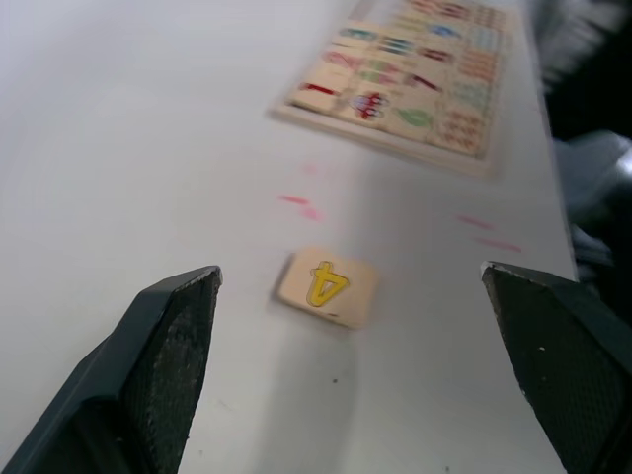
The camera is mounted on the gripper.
nearest pick (the point at (348, 213), the tile near (327, 287)): The tile near (327, 287)
nearest pick (the point at (378, 52), the point at (595, 315)): The point at (595, 315)
nearest pick (the point at (366, 287), the point at (622, 206)): The point at (366, 287)
nearest pick (the point at (351, 329), the point at (582, 317)): The point at (582, 317)
true distance the point at (595, 315) to the point at (366, 287): 4 in
3D dist the point at (622, 206) to the tile near (327, 287): 13 in
